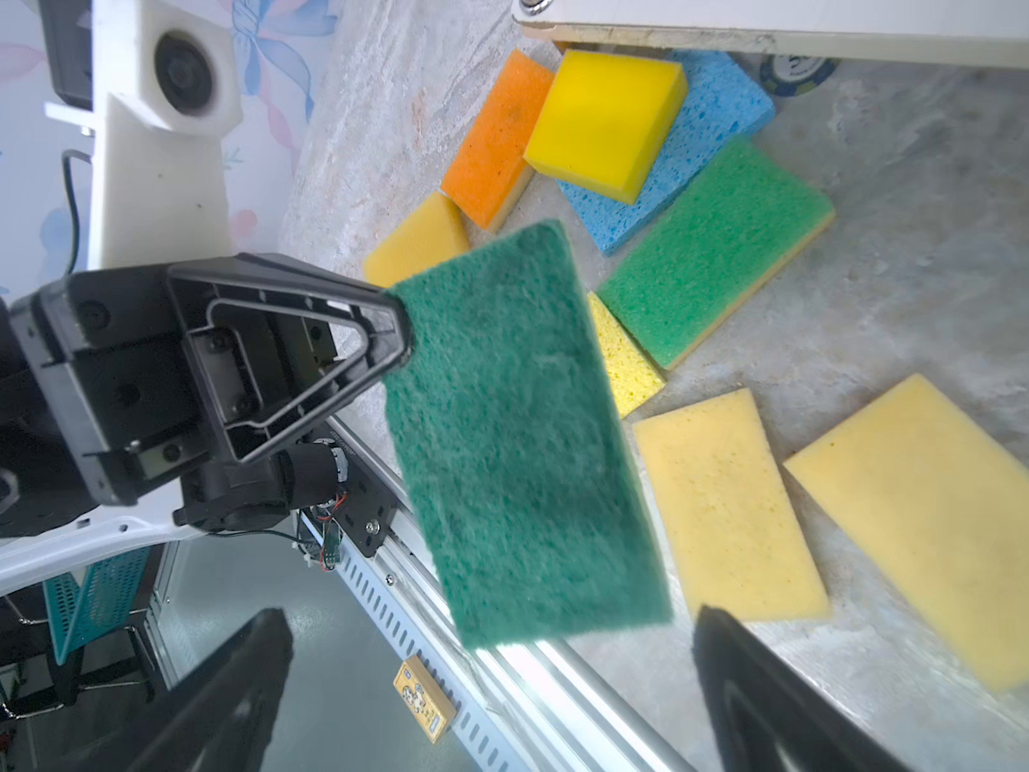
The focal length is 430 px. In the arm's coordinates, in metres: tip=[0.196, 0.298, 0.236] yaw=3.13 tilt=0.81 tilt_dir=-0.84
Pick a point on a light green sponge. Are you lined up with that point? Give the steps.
Light green sponge: at (716, 254)
Going straight down, the gripper lands at: (577, 572)
Gap right in the image ≈ 0.026 m
Gap up in the image ≈ 0.137 m
Image right, in the arm's axes = (cos(yaw), sin(yaw)) = (cos(3.13), sin(3.13)) = (-1.000, 0.012)
Image up, in the arm's axes = (-sin(yaw), cos(yaw)) = (-0.012, -1.000)
Move = gap right × image right + gap up × image up = 0.026 × (-1.000, 0.012) + 0.137 × (-0.012, -1.000) = (-0.028, -0.137) m
Goal = tip + move = (0.196, 0.298) + (-0.028, -0.137) = (0.168, 0.161) m
Distance to move = √((-0.028)² + (-0.137)²) = 0.140 m
Lined up (within 0.02 m)? 0.140 ≥ 0.02, so no
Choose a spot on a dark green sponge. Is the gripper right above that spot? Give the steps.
Dark green sponge: at (507, 435)
Going straight down, the gripper lands at: (577, 572)
Gap right in the image ≈ -0.012 m
Gap up in the image ≈ 0.040 m
Image right, in the arm's axes = (cos(yaw), sin(yaw)) = (cos(3.13), sin(3.13)) = (-1.000, 0.012)
Image up, in the arm's axes = (-sin(yaw), cos(yaw)) = (-0.012, -1.000)
Move = gap right × image right + gap up × image up = -0.012 × (-1.000, 0.012) + 0.040 × (-0.012, -1.000) = (0.012, -0.040) m
Goal = tip + move = (0.196, 0.298) + (0.012, -0.040) = (0.208, 0.258) m
Distance to move = √(0.012² + (-0.040)²) = 0.042 m
Lined up (within 0.02 m)? 0.042 ≥ 0.02, so no
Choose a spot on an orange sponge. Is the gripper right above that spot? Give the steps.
Orange sponge: at (494, 141)
Going straight down, the gripper lands at: (577, 572)
Gap right in the image ≈ -0.127 m
Gap up in the image ≈ 0.260 m
Image right, in the arm's axes = (cos(yaw), sin(yaw)) = (cos(3.13), sin(3.13)) = (-1.000, 0.012)
Image up, in the arm's axes = (-sin(yaw), cos(yaw)) = (-0.012, -1.000)
Move = gap right × image right + gap up × image up = -0.127 × (-1.000, 0.012) + 0.260 × (-0.012, -1.000) = (0.124, -0.262) m
Goal = tip + move = (0.196, 0.298) + (0.124, -0.262) = (0.320, 0.036) m
Distance to move = √(0.124² + (-0.262)²) = 0.290 m
Lined up (within 0.02 m)? 0.290 ≥ 0.02, so no
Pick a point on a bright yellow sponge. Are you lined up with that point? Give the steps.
Bright yellow sponge: at (604, 120)
Going straight down, the gripper lands at: (577, 572)
Gap right in the image ≈ -0.030 m, ignoring height (the point only appears right of the landing spot because of the viewpoint)
Gap up in the image ≈ 0.226 m
Image right, in the arm's axes = (cos(yaw), sin(yaw)) = (cos(3.13), sin(3.13)) = (-1.000, 0.012)
Image up, in the arm's axes = (-sin(yaw), cos(yaw)) = (-0.012, -1.000)
Move = gap right × image right + gap up × image up = -0.030 × (-1.000, 0.012) + 0.226 × (-0.012, -1.000) = (0.027, -0.226) m
Goal = tip + move = (0.196, 0.298) + (0.027, -0.226) = (0.223, 0.072) m
Distance to move = √(0.027² + (-0.226)²) = 0.228 m
Lined up (within 0.02 m)? 0.228 ≥ 0.02, so no
